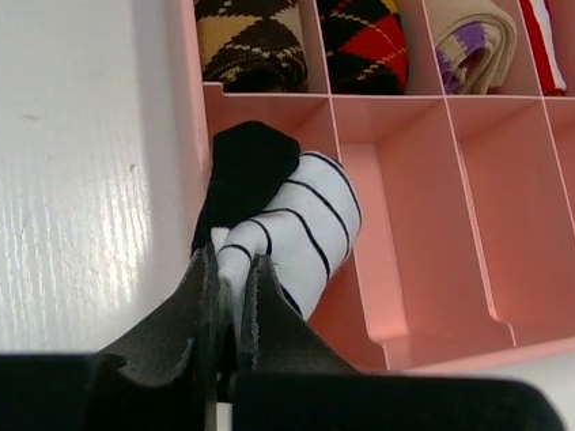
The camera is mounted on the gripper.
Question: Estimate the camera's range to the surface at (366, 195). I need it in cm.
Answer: 29.8 cm

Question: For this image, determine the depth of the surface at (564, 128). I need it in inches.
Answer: 12.5 in

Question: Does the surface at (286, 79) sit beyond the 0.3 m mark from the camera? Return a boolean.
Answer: false

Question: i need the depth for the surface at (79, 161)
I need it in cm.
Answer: 25.2 cm

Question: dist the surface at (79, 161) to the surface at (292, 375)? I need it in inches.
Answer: 9.6 in

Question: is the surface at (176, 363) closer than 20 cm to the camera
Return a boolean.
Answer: true

